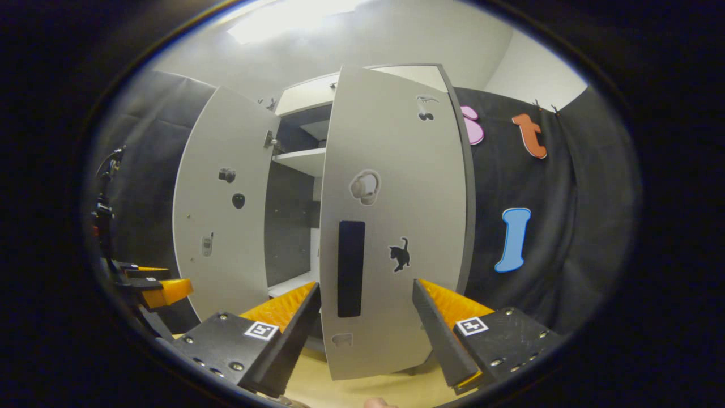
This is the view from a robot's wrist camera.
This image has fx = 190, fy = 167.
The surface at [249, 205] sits 0.39 metres from the camera.
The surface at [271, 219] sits 0.48 metres from the camera.
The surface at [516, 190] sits 0.52 metres from the camera.
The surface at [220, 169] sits 0.29 metres from the camera.
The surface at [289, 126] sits 0.50 metres from the camera.
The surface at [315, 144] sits 0.66 metres from the camera.
